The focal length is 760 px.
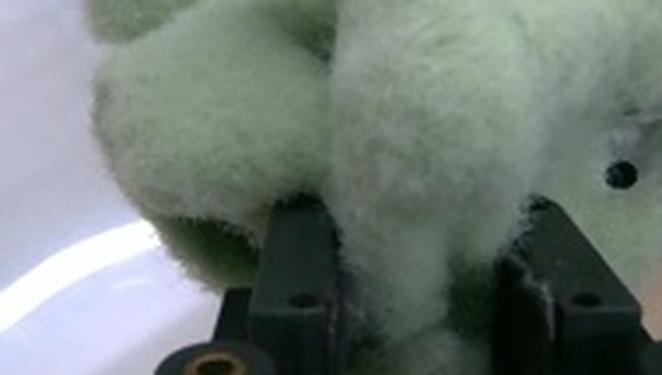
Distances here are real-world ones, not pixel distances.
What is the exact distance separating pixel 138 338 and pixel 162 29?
15.7cm

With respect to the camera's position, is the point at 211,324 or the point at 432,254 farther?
the point at 211,324

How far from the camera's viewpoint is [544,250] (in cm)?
8.2

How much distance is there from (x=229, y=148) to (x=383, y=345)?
29mm

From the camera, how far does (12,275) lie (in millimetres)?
231

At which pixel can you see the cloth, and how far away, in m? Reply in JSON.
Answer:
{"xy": [432, 71], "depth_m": 0.072}

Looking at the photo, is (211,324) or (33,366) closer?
(33,366)

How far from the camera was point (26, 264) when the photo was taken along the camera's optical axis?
23.4cm

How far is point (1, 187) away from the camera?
0.243 metres

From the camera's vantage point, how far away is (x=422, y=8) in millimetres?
74

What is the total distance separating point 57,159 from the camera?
0.255 metres

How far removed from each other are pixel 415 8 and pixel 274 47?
2.5 cm

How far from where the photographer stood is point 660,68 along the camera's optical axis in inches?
3.79

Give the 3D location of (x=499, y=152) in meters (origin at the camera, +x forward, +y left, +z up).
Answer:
(0.074, -0.016, 0.003)

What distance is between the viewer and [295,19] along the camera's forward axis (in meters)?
0.097

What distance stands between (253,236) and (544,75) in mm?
43

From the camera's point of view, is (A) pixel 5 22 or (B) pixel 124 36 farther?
(A) pixel 5 22

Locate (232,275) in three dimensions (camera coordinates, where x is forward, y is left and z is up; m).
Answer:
(0.107, 0.014, -0.012)
